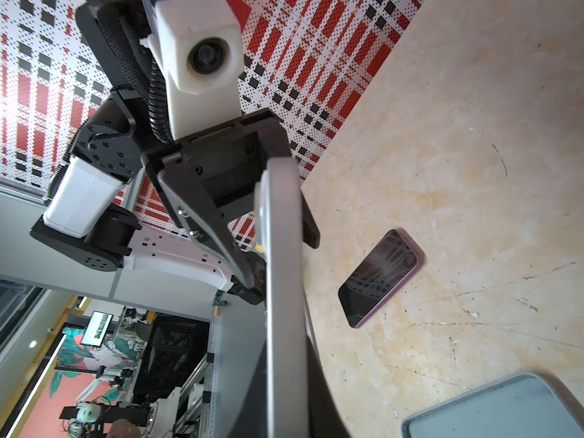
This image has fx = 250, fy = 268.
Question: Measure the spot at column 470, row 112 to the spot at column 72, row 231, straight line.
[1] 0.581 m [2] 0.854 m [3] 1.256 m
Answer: 1

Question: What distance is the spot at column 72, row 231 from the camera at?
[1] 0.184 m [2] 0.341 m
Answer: 2

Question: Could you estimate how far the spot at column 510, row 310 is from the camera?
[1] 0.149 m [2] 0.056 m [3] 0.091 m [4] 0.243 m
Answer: 4

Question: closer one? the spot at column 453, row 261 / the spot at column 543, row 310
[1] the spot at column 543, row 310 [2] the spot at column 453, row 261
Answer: 1

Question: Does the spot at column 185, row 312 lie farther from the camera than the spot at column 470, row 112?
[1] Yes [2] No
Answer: 1

